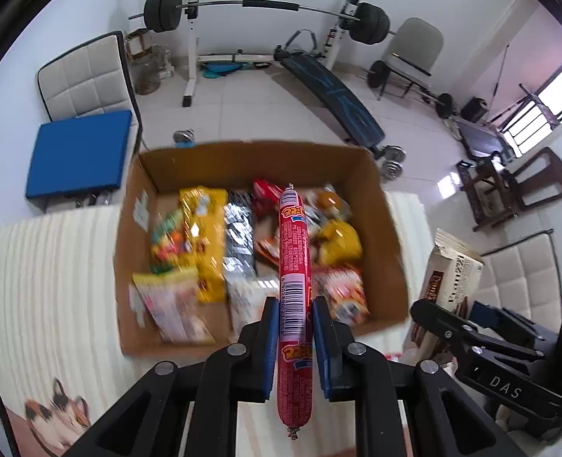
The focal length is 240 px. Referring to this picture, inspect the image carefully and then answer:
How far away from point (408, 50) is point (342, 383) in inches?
79.96

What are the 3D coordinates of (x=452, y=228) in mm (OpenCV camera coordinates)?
(1138, -10, 1300)

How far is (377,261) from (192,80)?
5.152 ft

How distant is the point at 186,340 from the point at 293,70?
4.970 feet

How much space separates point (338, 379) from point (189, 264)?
0.240 m

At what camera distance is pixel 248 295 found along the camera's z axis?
26.9 centimetres

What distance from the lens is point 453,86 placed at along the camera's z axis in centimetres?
157.1

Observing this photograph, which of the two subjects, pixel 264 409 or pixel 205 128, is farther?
pixel 205 128

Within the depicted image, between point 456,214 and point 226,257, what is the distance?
1.688 metres

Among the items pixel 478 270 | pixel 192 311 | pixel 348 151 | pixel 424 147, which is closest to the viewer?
pixel 478 270

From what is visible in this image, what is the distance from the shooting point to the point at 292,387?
0.095 metres

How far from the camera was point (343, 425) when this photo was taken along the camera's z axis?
11.14 inches

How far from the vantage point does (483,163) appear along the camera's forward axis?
1.435m

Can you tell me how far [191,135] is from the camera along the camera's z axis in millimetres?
1077

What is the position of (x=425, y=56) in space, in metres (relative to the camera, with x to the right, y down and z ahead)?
(1.051, -1.320, 1.194)

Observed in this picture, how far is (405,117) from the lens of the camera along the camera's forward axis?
5.204ft

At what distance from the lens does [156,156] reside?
25.3 centimetres

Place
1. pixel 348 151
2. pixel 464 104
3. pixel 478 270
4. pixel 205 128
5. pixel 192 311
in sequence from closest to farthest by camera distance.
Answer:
pixel 478 270 → pixel 192 311 → pixel 348 151 → pixel 205 128 → pixel 464 104

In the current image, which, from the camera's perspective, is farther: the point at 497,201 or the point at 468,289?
the point at 497,201

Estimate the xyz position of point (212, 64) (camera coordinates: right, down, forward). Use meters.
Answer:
(-0.482, -1.127, 1.315)

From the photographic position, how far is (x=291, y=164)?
315 mm

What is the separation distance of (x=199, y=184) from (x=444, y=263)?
30.6 centimetres
